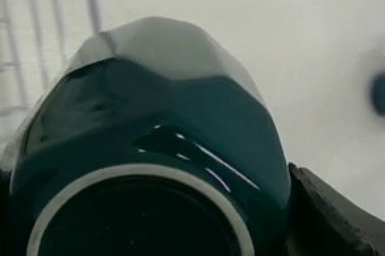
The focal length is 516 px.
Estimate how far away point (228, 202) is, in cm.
10.0
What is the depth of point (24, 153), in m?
0.107
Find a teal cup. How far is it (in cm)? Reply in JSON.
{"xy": [145, 253], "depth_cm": 10.4}
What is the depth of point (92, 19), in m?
0.408
